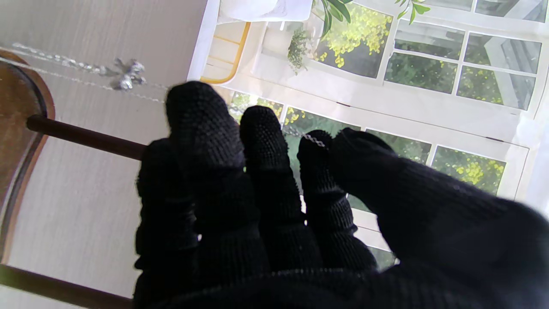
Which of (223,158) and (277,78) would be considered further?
(277,78)

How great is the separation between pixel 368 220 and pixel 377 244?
0.065 meters

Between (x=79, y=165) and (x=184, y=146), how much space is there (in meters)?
0.316

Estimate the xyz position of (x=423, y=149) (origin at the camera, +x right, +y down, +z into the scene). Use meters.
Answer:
(0.382, -0.007, 0.623)

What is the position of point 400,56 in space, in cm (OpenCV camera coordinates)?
(33.0, -26.1, 64.1)

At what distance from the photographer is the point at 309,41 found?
0.639 meters

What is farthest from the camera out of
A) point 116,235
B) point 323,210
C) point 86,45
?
point 116,235

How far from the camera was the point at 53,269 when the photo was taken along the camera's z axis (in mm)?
291

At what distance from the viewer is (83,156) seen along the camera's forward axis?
0.968 ft

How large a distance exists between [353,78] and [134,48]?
525mm

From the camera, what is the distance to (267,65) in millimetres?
627

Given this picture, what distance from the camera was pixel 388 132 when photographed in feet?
2.098

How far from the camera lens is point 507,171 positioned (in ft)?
1.893

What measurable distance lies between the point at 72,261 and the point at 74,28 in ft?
0.986

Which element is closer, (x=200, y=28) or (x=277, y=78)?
(x=200, y=28)

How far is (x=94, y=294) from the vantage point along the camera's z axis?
20.9 centimetres

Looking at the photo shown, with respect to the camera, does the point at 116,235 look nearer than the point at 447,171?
Yes

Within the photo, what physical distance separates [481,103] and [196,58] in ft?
2.354

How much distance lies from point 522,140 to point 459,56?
266 mm

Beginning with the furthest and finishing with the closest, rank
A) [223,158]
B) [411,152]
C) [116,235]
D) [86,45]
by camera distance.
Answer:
[411,152] → [116,235] → [86,45] → [223,158]

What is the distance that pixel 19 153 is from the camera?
205 mm

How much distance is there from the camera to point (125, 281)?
18.80 inches

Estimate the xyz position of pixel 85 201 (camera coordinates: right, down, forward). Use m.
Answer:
(-0.266, 0.067, 0.318)
